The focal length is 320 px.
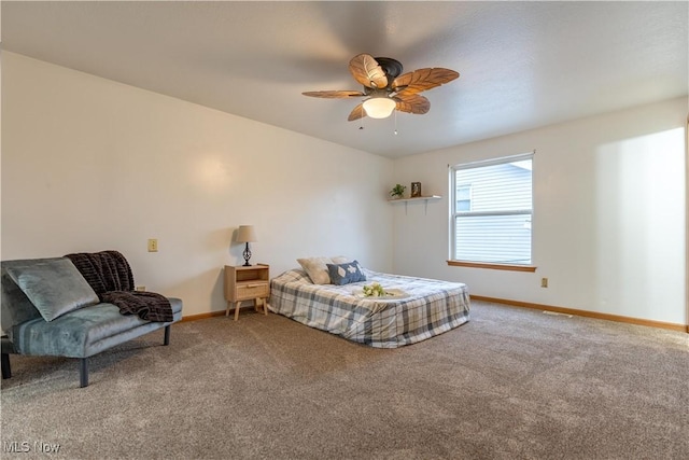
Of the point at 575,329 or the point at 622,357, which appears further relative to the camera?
the point at 575,329

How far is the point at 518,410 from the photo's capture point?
5.98ft

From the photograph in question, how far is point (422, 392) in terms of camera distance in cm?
202

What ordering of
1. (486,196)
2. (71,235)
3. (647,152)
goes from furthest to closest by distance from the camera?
(486,196) > (647,152) > (71,235)

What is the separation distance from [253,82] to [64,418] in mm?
2821

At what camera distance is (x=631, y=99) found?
11.1ft

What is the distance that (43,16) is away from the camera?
7.11ft

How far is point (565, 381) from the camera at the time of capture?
219 centimetres

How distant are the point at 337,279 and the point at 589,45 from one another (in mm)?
3137

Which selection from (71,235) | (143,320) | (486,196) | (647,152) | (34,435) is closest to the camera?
(34,435)

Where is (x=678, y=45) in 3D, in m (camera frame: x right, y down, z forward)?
(2.48, -1.37, 2.39)

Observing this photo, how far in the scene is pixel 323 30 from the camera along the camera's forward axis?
2244 millimetres

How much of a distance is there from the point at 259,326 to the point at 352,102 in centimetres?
258

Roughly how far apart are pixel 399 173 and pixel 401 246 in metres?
1.33

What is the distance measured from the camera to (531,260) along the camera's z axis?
14.4ft

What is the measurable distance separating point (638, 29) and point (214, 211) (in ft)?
13.3

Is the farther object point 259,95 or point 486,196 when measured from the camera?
point 486,196

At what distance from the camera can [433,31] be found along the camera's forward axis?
88.7 inches

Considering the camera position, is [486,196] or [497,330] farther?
[486,196]

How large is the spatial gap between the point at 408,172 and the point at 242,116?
3022 mm

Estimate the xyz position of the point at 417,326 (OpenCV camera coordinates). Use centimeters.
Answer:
(69, 92, 305)

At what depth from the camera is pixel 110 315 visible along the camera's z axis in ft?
7.30

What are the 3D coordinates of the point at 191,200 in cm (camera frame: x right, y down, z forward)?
(-172, -33, 361)
